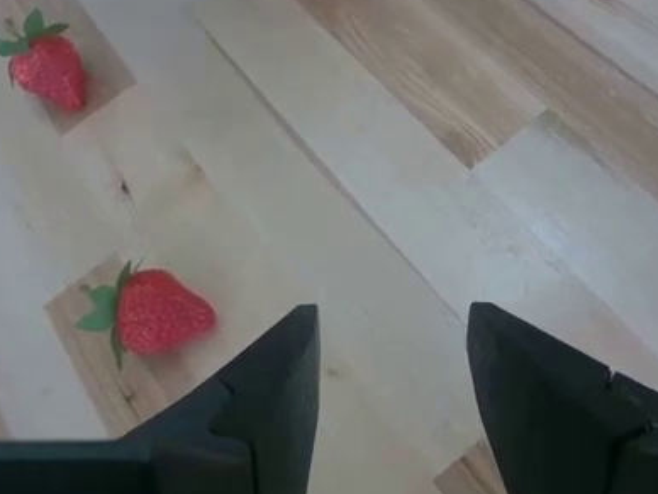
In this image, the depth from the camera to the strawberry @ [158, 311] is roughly 207 mm.
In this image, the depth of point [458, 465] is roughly 189 mm.
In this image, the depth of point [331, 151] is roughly 240 mm.
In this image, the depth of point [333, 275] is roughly 221 mm.
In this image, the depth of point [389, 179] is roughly 230 mm.
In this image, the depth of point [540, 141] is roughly 222 mm.
